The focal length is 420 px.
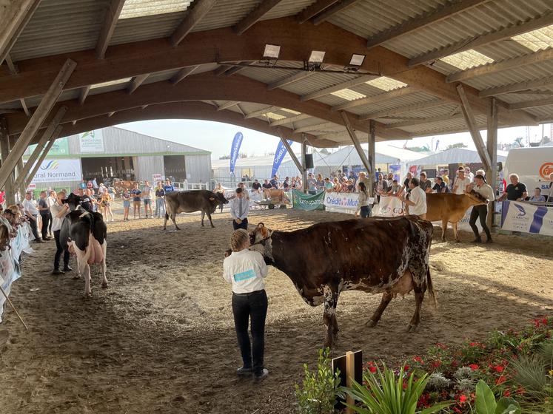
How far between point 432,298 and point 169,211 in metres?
12.4

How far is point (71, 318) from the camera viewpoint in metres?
6.36

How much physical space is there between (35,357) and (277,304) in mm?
3325

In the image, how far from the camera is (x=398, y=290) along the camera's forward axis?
5.49 metres

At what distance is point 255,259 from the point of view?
4.12 meters

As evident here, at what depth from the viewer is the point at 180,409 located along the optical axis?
3.70 m

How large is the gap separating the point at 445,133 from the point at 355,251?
1649cm

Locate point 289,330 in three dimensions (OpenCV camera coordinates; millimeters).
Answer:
(175, 1615, 5480)

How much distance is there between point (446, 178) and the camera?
63.3 ft

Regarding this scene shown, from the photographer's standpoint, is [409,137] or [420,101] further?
[409,137]

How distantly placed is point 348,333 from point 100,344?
10.4 feet

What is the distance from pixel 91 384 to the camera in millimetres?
4223

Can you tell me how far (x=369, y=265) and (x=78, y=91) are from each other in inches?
445

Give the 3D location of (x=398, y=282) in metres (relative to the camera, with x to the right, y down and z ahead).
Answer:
(1.59, 0.99, 5.46)

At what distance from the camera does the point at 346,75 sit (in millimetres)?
13484

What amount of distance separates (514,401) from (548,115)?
15.5 metres

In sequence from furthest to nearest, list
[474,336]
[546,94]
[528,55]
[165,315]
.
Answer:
[546,94]
[528,55]
[165,315]
[474,336]

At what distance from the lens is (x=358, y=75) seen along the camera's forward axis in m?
13.0

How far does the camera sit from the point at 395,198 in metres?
14.1

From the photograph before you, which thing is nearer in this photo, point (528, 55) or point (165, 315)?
point (165, 315)

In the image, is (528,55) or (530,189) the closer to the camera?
(528,55)

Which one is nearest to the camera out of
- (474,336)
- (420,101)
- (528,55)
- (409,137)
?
(474,336)

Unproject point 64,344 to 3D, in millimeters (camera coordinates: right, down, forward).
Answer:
(-2716, 1756, 5348)
